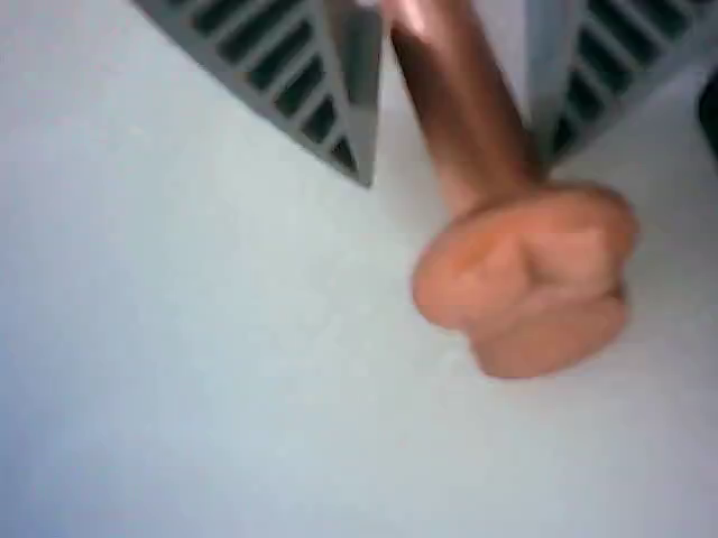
Prompt: How far into the scene is the spot at pixel <668, 510>, counting from the camera?
A) 15.9 centimeters
B) 10.0 centimeters
C) 40.2 centimeters
D) 25.2 centimeters
Response: A

Prompt: Please estimate how far the spot at pixel <643, 156> lies from the spot at pixel <240, 252>.
A) 9.7 centimeters
B) 17.0 centimeters
Response: A

Prompt: Distance of the spot at pixel <240, 252> from the lens?
A) 12.1 centimeters
B) 6.7 centimeters
Response: A

Prompt: How far into the scene is the spot at pixel <325, 460>, counting from the camera?
A) 14.1 centimeters
B) 23.2 centimeters
Response: A

